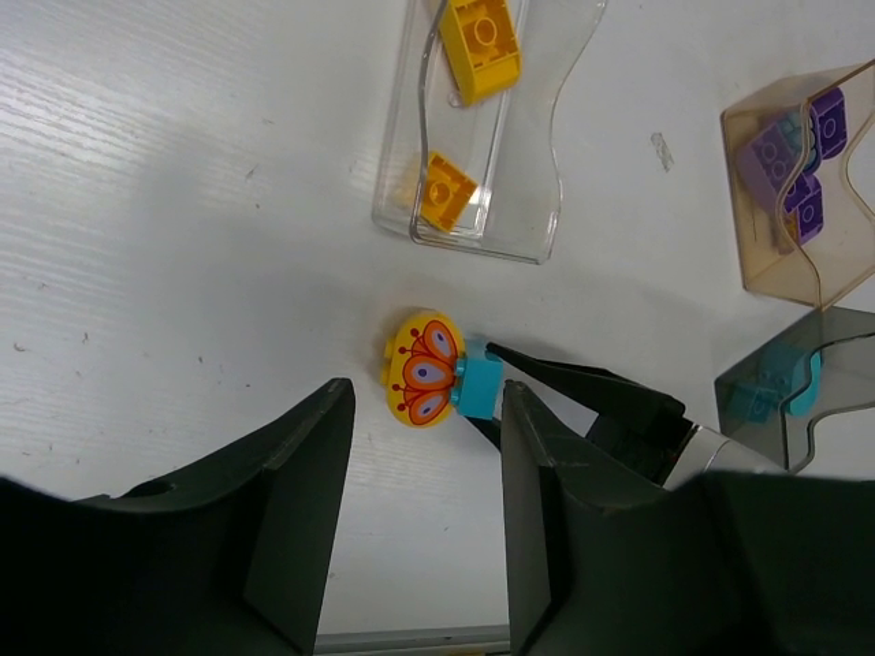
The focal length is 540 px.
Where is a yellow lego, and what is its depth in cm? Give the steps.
Position in the image: (479, 34)
Endpoints: (449, 56), (515, 35)
Size in the image = √((515 - 449)² + (56 - 35)²) = 69 px
Actual size ≈ 3.6 cm
Depth = focal length × actual size / size in the image = 540 × 3.6 / 69 = 28.2 cm
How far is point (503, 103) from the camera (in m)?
0.314
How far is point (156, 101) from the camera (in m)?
0.239
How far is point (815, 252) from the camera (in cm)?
43.5
